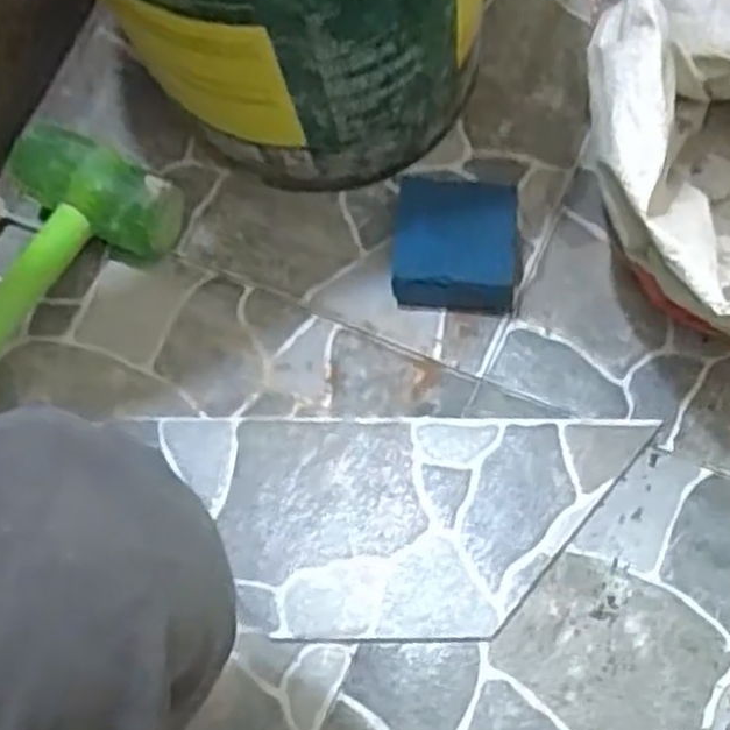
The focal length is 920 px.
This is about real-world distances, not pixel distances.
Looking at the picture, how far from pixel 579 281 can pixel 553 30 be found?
0.709 feet

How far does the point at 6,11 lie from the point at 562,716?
0.63m

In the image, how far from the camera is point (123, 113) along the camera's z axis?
0.80 meters

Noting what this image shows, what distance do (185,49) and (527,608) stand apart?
40.6 centimetres

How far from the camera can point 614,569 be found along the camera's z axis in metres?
0.60

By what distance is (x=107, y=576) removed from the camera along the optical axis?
11.34 inches

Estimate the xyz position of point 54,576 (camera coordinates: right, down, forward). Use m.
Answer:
(-0.091, 0.065, 0.284)

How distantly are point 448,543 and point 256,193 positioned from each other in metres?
0.31

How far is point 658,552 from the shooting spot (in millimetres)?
602

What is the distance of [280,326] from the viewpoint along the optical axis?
70.7cm

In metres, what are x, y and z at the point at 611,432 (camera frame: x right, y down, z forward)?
(0.177, 0.049, 0.635)

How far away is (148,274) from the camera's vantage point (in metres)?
0.74

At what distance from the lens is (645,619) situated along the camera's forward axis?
58.5cm

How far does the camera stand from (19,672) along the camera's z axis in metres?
0.28

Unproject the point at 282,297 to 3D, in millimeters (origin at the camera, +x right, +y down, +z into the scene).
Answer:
(-57, -44, 719)

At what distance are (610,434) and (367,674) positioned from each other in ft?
0.78

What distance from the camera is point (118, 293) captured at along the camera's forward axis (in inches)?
28.89
